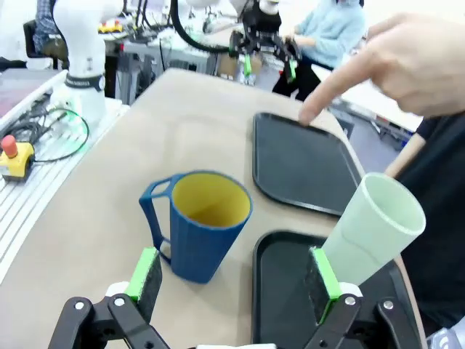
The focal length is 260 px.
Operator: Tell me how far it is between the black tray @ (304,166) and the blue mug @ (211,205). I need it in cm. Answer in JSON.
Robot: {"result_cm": 31.7}
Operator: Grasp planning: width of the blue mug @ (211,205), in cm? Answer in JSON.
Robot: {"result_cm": 9.9}
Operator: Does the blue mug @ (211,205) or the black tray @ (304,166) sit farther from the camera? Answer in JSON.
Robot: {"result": "black tray"}
